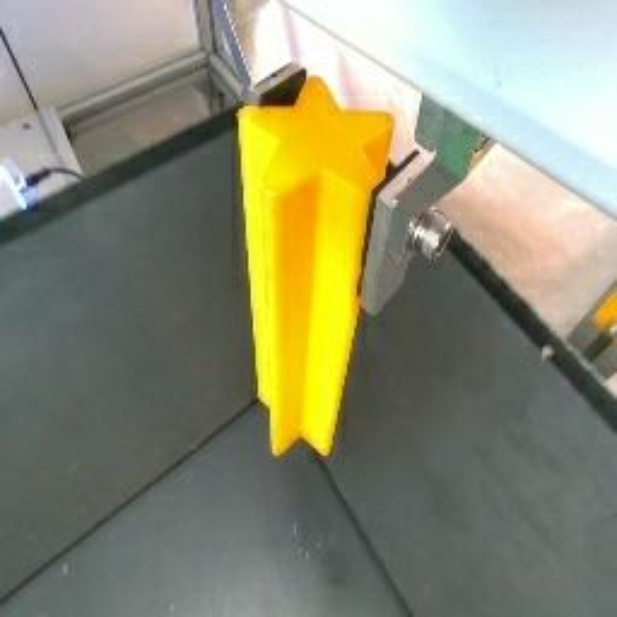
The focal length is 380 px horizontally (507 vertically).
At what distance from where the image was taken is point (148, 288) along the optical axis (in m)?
0.360

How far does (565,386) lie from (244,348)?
0.952ft

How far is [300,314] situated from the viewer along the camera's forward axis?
0.158 metres

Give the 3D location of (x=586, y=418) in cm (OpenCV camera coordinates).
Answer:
(20.8, 5.9, 27.2)

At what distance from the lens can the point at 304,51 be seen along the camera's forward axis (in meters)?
0.562

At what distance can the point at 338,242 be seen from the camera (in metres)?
0.132

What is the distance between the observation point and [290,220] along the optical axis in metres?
0.123

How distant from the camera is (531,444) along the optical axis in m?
0.291

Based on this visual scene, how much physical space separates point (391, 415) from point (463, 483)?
7.3 centimetres

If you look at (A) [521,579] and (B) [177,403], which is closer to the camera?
(A) [521,579]

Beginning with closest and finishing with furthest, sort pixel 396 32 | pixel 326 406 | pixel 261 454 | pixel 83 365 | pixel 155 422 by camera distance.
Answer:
1. pixel 396 32
2. pixel 326 406
3. pixel 83 365
4. pixel 155 422
5. pixel 261 454

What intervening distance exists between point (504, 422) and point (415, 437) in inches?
2.90

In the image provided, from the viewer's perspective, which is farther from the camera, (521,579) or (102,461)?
(102,461)

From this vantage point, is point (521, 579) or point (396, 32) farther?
point (521, 579)

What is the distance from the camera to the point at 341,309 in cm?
15.0

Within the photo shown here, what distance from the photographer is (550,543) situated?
11.02 inches

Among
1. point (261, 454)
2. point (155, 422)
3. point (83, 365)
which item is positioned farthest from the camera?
point (261, 454)

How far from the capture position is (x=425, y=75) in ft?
0.278

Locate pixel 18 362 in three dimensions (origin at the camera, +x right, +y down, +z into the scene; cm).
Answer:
(-24.3, 3.3, 32.1)

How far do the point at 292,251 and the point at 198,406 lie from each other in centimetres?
29.6

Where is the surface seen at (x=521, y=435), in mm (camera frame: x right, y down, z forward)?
(174, 73, 295)

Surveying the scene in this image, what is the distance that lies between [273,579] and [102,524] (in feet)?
0.572

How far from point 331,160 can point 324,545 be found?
322mm
